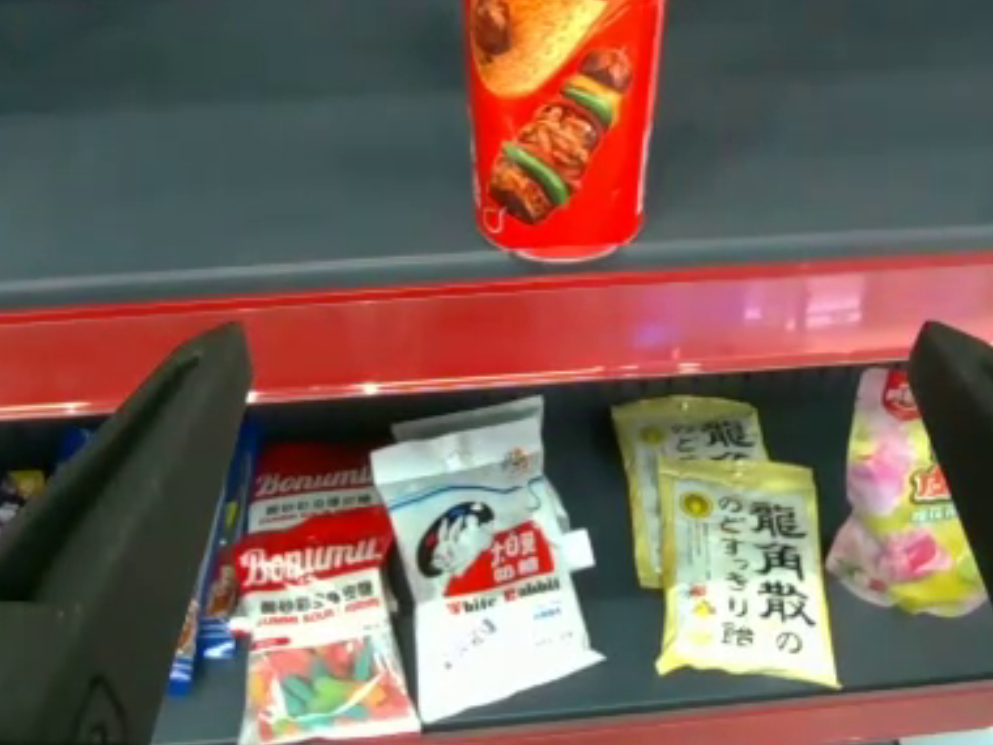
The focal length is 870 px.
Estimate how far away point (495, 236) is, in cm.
31.4
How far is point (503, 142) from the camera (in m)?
0.284
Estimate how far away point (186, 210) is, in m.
0.353
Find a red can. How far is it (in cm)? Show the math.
Position in the image: (565, 69)
Edges: (471, 87), (654, 87)
Size in the image = 654 - 471 = 183 px
Physical size ~ 5.9 cm
Depth = focal length * physical size / size in the image = 870 * 5.9 / 183 = 28.0 cm
